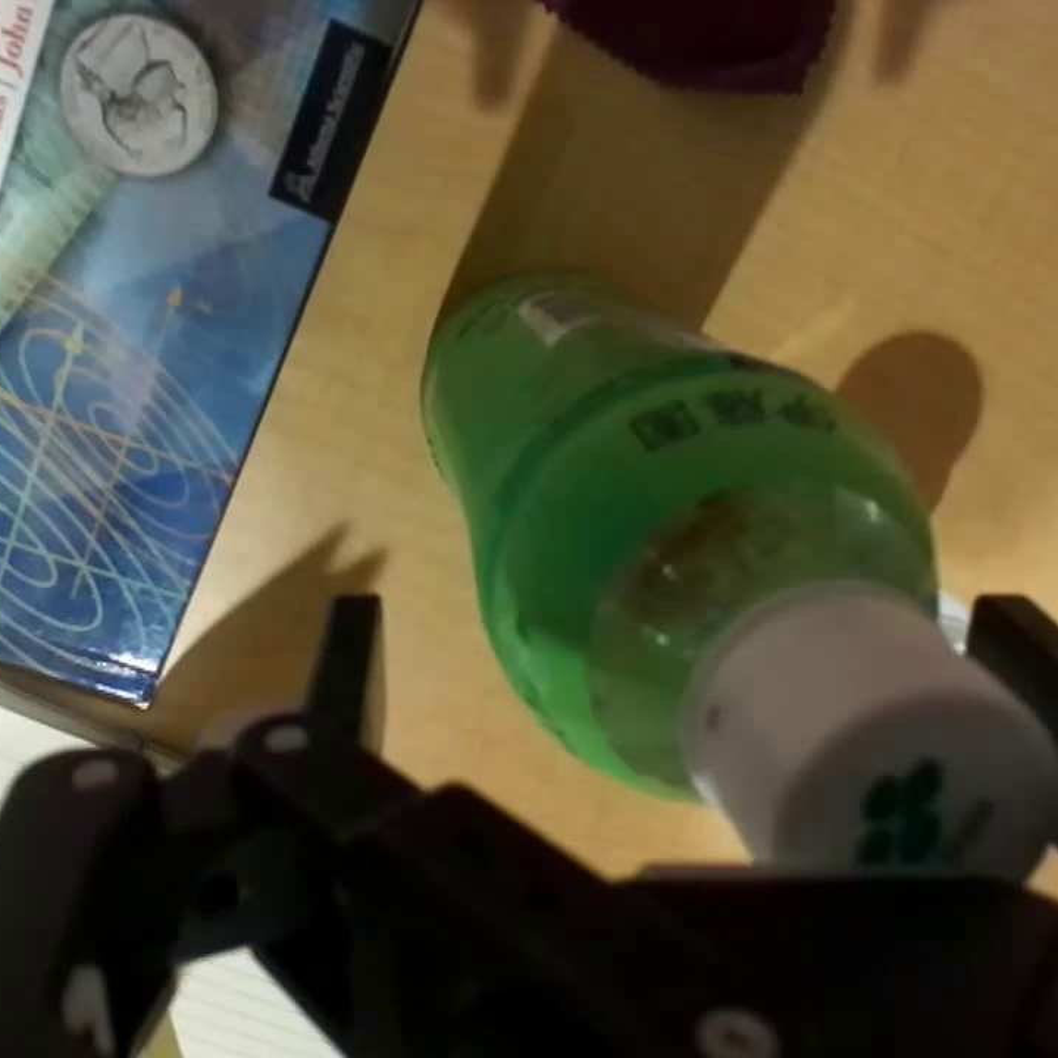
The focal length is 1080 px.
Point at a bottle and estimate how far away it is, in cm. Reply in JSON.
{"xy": [703, 548], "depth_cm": 12.8}
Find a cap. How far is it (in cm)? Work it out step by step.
Location: (873, 761)
Edges: (682, 721), (1049, 735)
Size in pixels = √((1049 - 682)² + (735 - 721)²) = 367 px
True size ≈ 3.6 cm
Distance from the camera = focal length · true size / size in pixels = 1080 · 3.6 / 367 = 10.6 cm
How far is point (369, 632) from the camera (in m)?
0.14
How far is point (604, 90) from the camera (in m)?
0.27
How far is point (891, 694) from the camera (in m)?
0.10
